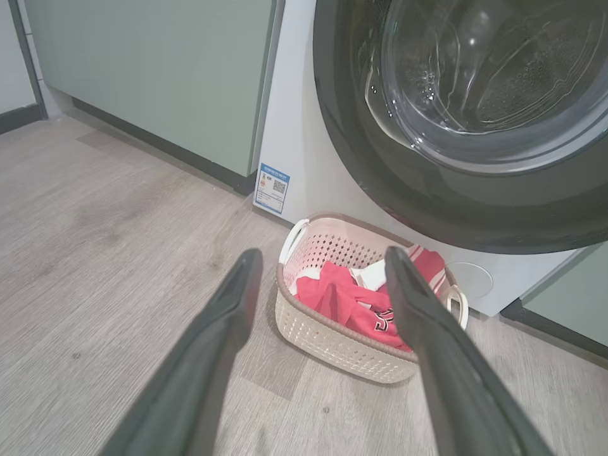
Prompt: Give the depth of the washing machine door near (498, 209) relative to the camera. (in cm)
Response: 46.8 cm

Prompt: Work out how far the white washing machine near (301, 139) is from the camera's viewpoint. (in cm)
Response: 60.6 cm

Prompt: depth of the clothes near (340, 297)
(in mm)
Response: 462 mm

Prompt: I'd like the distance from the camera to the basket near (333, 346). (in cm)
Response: 47.0 cm

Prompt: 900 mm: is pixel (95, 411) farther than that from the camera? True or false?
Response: false

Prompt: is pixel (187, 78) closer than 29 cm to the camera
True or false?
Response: false

